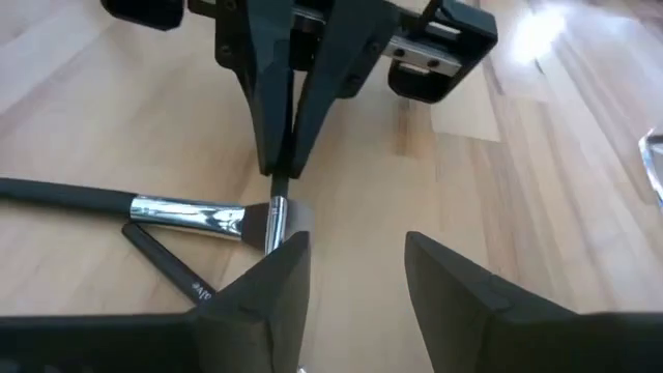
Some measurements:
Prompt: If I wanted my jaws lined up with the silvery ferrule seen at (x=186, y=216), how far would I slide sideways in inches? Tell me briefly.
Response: Maybe 2.7 inches to the left.

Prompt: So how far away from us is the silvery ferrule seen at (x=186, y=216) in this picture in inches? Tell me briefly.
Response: Looks like 5.3 inches.

